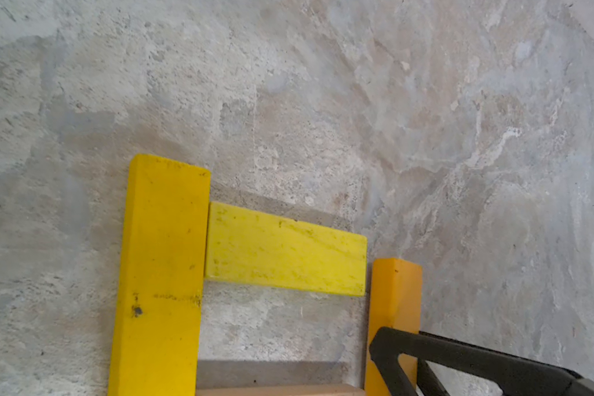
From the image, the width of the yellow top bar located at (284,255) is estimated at 1.1 inches.
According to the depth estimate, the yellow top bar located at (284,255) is 6.6 inches from the camera.
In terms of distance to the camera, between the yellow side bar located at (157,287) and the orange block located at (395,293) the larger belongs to the orange block.
